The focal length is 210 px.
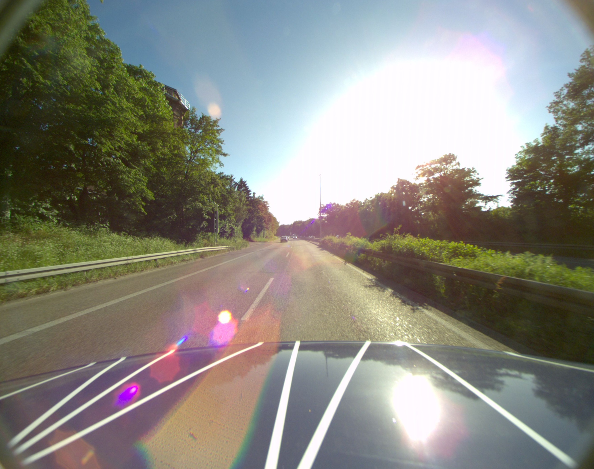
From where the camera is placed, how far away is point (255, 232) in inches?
2191

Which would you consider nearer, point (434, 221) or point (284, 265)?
point (284, 265)

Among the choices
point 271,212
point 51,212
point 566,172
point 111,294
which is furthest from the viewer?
point 271,212

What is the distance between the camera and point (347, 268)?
1014 centimetres

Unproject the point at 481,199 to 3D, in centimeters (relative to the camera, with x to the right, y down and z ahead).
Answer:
(2258, -465, 2568)

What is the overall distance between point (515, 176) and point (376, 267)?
20.4 metres

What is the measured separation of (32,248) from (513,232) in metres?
33.9

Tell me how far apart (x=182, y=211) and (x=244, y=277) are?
56.1ft

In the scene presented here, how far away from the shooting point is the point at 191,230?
2160cm

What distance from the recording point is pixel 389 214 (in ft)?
147

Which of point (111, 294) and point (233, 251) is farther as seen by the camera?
point (233, 251)

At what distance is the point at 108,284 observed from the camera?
27.7 feet

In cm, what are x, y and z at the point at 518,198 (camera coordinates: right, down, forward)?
(1886, -329, 1786)

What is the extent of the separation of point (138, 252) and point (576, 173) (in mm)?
33152

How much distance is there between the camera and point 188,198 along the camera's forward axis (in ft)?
68.5

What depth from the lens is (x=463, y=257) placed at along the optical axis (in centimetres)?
612

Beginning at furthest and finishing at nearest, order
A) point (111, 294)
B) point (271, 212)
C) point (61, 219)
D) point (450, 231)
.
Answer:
point (271, 212) > point (450, 231) > point (61, 219) > point (111, 294)

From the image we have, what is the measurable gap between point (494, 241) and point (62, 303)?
101 feet

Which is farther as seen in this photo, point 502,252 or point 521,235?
point 521,235

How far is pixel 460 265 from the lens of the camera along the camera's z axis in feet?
20.9

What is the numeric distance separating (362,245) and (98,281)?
46.2 feet

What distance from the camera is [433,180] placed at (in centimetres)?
3567

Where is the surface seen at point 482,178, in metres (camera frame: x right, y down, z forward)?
(28.06, -8.83, 31.79)
